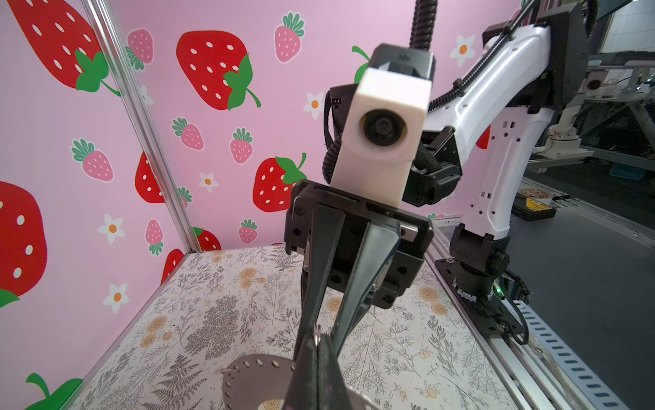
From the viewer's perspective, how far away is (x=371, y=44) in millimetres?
561

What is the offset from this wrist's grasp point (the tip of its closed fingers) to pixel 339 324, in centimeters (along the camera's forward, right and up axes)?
(1.6, 1.1, 0.2)

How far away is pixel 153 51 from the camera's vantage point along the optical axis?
57.3 cm

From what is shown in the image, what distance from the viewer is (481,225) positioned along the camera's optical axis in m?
0.396

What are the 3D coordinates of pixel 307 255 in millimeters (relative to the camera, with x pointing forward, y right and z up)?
(167, -8, -28)

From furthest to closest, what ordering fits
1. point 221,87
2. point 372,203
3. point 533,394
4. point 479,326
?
point 221,87 → point 479,326 → point 533,394 → point 372,203

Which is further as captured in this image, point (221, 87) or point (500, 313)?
point (221, 87)

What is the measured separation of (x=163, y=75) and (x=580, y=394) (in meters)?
1.000

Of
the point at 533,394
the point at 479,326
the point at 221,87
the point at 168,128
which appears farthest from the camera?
the point at 168,128

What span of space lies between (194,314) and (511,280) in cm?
71.2

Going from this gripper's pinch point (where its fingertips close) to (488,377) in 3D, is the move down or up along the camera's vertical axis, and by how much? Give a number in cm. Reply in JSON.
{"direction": "down", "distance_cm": 18.4}

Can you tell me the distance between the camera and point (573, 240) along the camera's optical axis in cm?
59.2

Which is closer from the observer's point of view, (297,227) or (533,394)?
(297,227)

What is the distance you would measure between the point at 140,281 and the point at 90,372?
0.193 m

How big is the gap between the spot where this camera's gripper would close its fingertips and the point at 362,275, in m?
0.044

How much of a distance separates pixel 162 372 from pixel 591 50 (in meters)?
0.795

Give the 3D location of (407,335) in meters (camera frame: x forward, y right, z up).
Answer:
(0.429, 0.169, -0.210)

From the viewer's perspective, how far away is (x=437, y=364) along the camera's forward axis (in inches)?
14.95

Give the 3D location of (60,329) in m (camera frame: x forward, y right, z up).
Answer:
(0.414, -0.468, -0.192)

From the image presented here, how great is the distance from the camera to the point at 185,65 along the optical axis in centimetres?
58.4

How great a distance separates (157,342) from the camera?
0.475 m

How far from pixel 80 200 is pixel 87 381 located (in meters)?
0.328

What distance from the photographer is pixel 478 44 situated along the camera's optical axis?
0.569m

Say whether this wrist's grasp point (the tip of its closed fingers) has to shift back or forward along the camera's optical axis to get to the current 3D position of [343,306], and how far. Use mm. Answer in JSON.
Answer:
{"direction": "forward", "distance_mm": 20}

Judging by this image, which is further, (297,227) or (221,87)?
(221,87)

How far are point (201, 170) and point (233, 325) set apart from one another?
44.4 centimetres

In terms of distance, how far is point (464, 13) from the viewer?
1.785 feet
